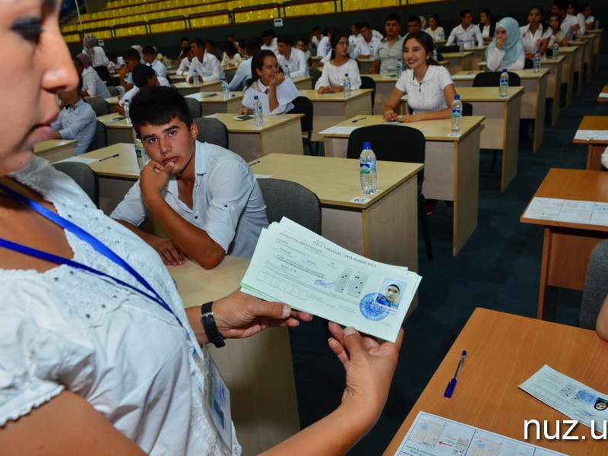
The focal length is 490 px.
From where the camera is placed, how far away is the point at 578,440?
0.95 metres

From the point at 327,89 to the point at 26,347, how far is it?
218 inches

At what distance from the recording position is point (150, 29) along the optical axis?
15.1m

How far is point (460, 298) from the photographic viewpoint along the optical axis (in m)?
2.84

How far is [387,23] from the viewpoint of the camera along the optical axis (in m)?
7.40

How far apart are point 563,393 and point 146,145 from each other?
5.65ft

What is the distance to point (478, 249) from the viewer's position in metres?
3.39

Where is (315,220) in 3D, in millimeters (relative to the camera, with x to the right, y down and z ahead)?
(45, -29, 1994)

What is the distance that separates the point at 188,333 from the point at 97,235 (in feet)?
0.68

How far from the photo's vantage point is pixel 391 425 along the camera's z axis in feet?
6.57

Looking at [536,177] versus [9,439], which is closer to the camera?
[9,439]

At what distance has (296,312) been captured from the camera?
1.02m

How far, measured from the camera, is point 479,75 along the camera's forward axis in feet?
17.0

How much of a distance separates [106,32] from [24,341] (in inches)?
696

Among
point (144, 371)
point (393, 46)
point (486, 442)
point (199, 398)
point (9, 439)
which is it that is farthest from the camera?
point (393, 46)

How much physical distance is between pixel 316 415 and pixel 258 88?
3.69 meters

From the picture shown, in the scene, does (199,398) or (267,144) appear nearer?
(199,398)

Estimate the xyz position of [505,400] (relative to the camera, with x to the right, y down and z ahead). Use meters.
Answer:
(0.44, 0.37, 1.06)

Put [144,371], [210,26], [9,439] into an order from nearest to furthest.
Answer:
[9,439] < [144,371] < [210,26]

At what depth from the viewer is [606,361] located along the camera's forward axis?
1.15 meters

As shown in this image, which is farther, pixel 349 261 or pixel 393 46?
pixel 393 46

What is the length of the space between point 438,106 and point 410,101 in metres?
0.25

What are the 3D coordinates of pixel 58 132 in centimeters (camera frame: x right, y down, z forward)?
(-221, -86, 440)
